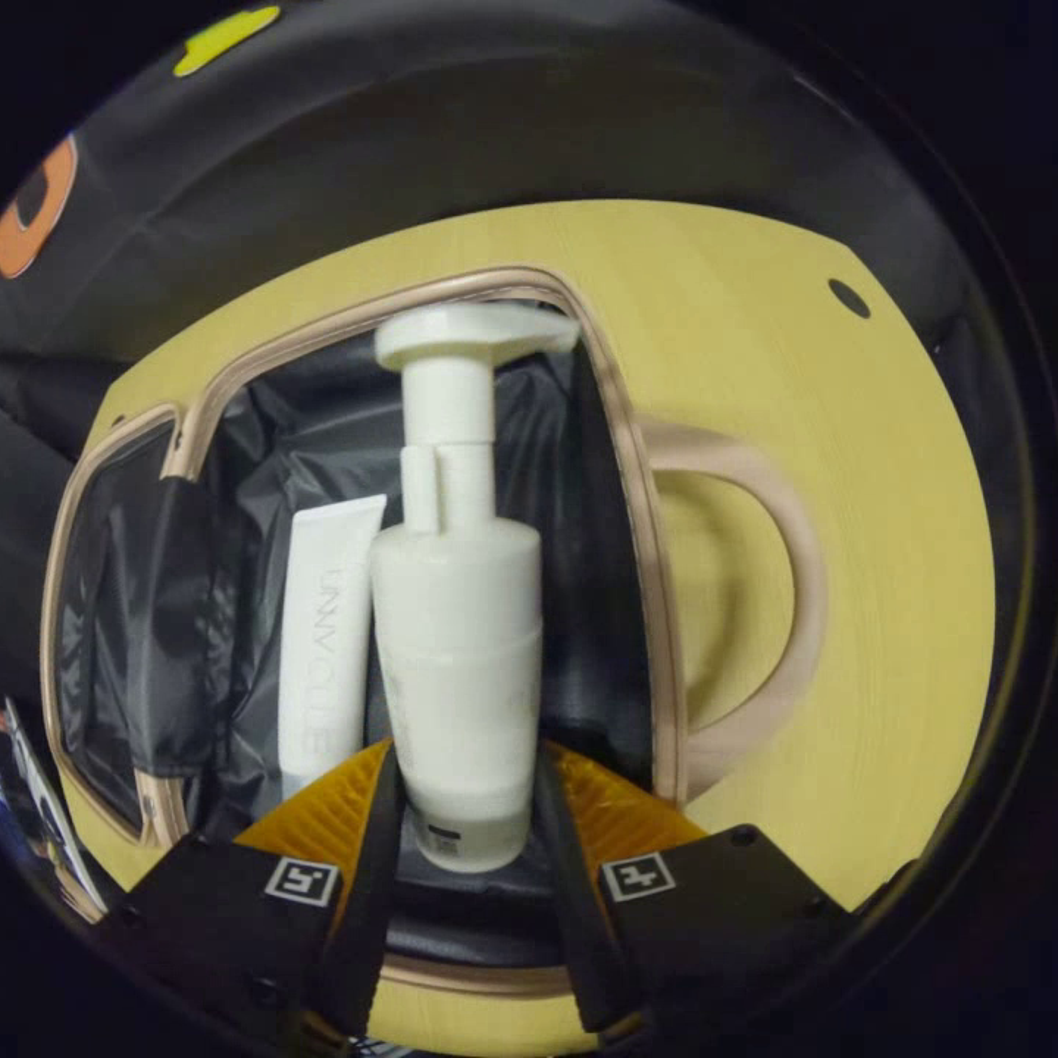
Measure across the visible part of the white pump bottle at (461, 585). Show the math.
Physical size ≈ 3.8 cm
Edges: (370, 576), (541, 593)
Size in pixels = √((541 − 370)² + (593 − 576)²) = 172 px
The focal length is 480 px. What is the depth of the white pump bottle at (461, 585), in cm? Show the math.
Depth = focal length × physical size / size in pixels = 480 × 3.8 / 172 = 10.6 cm
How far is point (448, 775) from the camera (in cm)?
11.5
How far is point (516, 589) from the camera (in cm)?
10.2
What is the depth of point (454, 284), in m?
0.180
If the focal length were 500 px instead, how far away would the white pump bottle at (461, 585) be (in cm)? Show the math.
Depth = focal length × physical size / size in pixels = 500 × 3.8 / 172 = 11.0 cm
